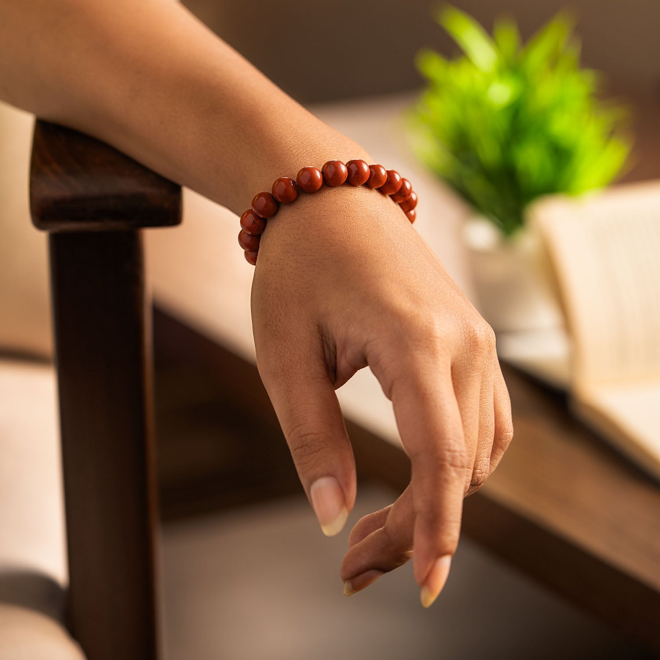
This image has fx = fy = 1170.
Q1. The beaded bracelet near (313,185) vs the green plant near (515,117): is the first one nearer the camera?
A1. Yes.

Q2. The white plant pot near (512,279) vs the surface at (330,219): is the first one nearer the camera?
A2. No.

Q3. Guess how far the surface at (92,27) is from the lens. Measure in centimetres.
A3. 42.2 cm.

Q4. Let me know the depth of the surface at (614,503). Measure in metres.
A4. 0.567 m.

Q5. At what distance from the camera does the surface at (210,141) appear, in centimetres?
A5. 40.7 cm.

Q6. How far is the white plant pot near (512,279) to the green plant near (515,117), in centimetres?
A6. 10.3 cm.

